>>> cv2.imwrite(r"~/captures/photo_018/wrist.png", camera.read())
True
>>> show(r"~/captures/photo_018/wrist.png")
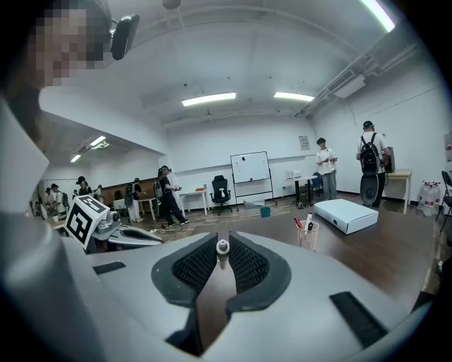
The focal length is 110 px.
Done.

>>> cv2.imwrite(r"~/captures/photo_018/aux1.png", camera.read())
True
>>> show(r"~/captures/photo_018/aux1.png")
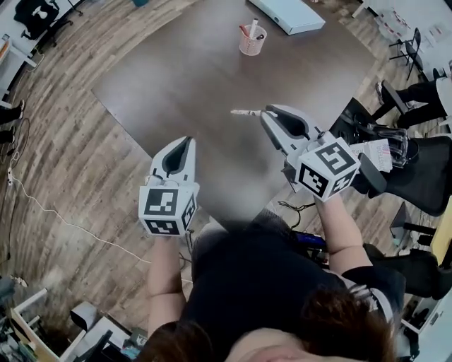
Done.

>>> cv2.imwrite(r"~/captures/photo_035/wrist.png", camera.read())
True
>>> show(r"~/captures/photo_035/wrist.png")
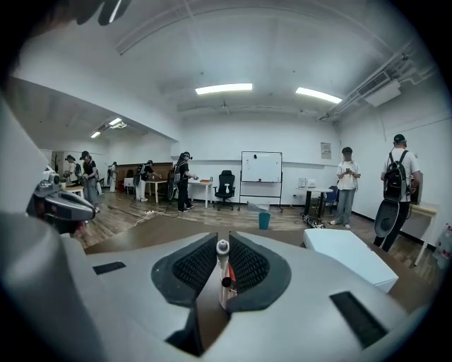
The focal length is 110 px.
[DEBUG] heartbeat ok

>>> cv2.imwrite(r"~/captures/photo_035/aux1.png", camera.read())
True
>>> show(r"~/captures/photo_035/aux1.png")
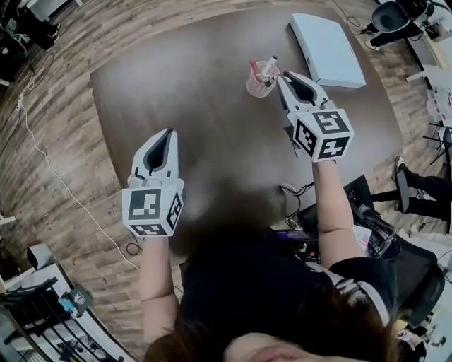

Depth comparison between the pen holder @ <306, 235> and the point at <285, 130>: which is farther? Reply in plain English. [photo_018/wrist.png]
The more distant is the point at <285, 130>.

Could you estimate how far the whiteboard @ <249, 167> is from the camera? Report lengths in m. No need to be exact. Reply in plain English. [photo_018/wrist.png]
Estimated at 3.3 metres.

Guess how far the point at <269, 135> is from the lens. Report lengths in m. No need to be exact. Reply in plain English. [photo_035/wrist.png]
Around 3.1 metres.

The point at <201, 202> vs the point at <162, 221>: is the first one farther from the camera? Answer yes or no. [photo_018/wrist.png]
Yes.

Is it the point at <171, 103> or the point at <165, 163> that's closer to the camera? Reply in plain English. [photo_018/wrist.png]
That would be the point at <171, 103>.

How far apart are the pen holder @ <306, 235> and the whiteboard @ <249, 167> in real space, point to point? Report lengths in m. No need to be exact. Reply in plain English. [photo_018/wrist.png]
Looks like 3.1 metres.

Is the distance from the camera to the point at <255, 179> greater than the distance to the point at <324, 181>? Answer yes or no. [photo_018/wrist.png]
Yes.

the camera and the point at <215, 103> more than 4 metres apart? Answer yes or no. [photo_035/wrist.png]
No.

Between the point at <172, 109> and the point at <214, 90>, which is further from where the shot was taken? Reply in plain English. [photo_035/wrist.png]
That's the point at <172, 109>.

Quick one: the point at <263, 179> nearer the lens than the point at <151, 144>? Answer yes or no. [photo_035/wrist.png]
Yes.

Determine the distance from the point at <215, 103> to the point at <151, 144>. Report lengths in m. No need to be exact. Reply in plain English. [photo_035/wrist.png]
About 3.0 metres.

